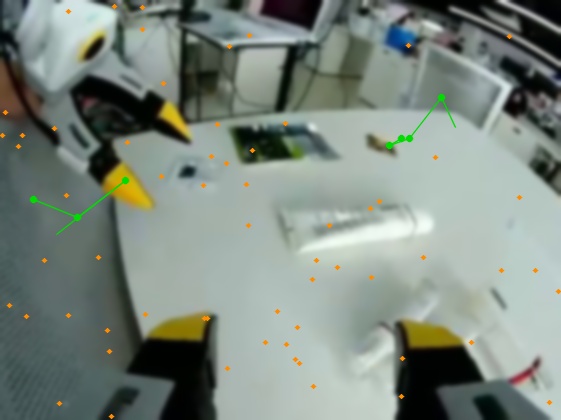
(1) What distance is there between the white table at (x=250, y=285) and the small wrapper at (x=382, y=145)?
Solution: Approximately 38.6 cm.
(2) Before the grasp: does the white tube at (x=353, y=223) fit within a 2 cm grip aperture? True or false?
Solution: False.
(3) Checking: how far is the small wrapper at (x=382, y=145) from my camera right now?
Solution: The small wrapper at (x=382, y=145) sits about 51.0 cm away.
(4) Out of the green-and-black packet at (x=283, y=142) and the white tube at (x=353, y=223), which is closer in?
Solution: The white tube is nearer.
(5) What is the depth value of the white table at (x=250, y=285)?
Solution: I'd estimate 23.2 cm.
